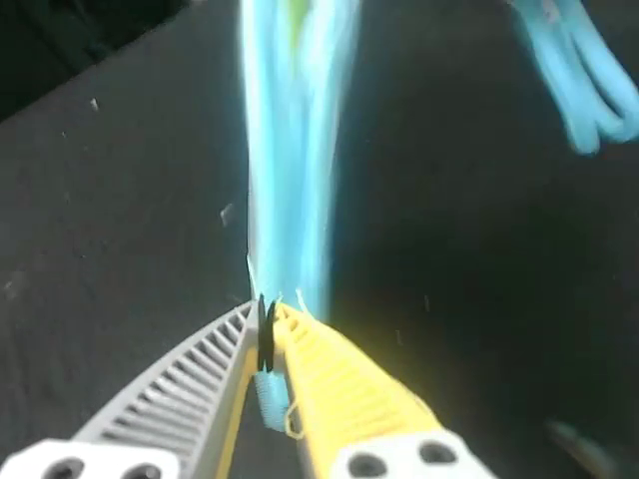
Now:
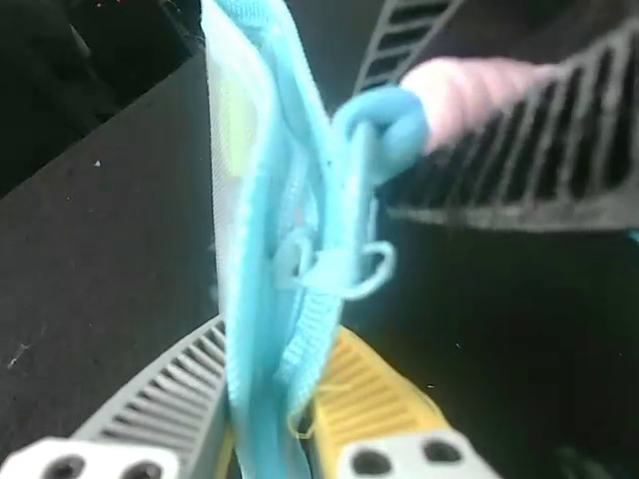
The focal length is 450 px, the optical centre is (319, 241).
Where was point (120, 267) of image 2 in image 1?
[118, 209]
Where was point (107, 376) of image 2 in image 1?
[106, 310]
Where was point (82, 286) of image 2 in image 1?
[79, 224]
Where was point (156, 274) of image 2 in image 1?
[154, 218]
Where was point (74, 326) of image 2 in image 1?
[71, 262]
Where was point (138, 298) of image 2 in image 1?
[136, 240]
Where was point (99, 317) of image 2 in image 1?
[97, 255]
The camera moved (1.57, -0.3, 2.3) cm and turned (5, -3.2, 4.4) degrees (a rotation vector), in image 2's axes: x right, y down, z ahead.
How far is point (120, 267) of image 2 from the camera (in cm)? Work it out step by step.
Match in image 1: (118, 209)
Lens distortion: small
Corrected for the turn = (118, 209) rotated by (-5, 3.2, -4.4) degrees = (147, 263)
Shift in x = 147 − 120 = 27 px
Pixels from centre = 147 − 319 = -172 px
Depth = (focal length × move right − pixels from centre × move ahead) / shift = (450 × 1.57 − (-172) × 2.3) / 27 = (706.5 − (-395.6)) / 27 = 1102.1 / 27 = 40.8 cm
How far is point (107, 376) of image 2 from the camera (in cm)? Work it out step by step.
Match in image 1: (106, 310)
Lens distortion: small
Corrected for the turn = (106, 310) rotated by (-5, 3.2, -4.4) degrees = (140, 364)
Shift in x = 140 − 107 = 33 px
Pixels from centre = 140 − 319 = -179 px
Depth = (focal length × move right − pixels from centre × move ahead) / shift = (450 × 1.57 − (-179) × 2.3) / 33 = (706.5 − (-411.7)) / 33 = 1118.2 / 33 = 33.9 cm
